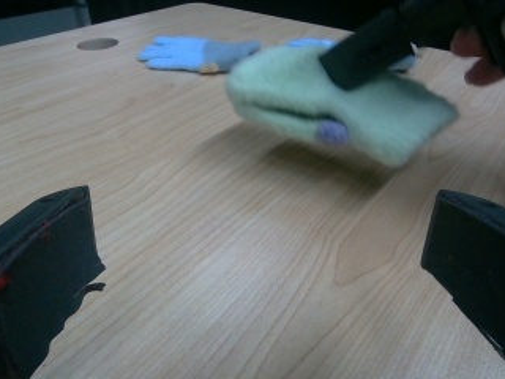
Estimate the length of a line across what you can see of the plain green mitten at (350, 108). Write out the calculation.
Physical size ≈ 10.8 cm
Edge pixels: (235, 66), (429, 137)
Apparent size = √((429 - 235)² + (137 - 66)²) = 207 px
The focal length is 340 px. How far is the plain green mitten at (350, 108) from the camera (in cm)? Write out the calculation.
Distance = focal length · physical size / apparent size = 340 · 10.8 / 207 = 17.7 cm
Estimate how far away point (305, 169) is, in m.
0.215
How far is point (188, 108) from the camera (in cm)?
28.3
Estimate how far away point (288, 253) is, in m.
0.163
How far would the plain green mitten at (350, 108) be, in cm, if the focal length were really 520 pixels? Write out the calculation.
Distance = focal length · physical size / apparent size = 520 · 10.8 / 207 = 27.1 cm
